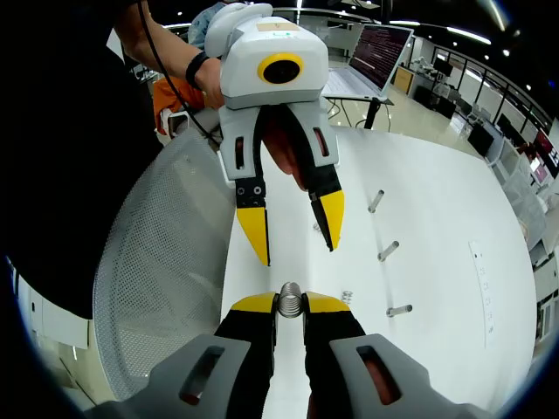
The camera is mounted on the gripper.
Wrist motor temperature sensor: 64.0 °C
Let me know the depth of the silvery coiled metal spring @ (x=290, y=292). (Unit: cm) Return JSON.
Answer:
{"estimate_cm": 11.7}
How far away from the viewer does the point at (x=133, y=195) sit? (Unit: cm) Return JSON.
Answer:
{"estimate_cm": 19.0}
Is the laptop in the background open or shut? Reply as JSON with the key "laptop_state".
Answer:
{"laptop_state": "open"}
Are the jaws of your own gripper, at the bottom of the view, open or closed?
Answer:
My gripper is closed around a small coiled metal piece.
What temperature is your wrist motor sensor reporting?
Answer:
My wrist motor sensor is reporting 64.0 °C.
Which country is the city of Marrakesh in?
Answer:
Morocco
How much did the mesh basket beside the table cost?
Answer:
Can't tell from the photo.
Tell me how much more distant the point at (x=383, y=198) is than the point at (x=238, y=308). (Unit: cm) Return JSON.
Answer:
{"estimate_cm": 28.6}
